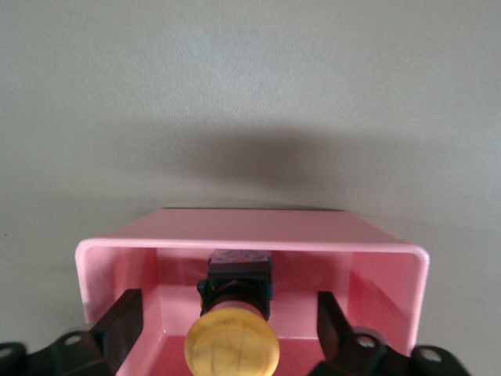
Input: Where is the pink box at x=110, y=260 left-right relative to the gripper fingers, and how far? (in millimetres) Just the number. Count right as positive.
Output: -56
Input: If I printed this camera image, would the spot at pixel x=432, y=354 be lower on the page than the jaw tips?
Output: yes
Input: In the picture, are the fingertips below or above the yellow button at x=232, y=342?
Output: above
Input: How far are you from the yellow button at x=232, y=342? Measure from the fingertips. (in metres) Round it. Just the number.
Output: 0.05
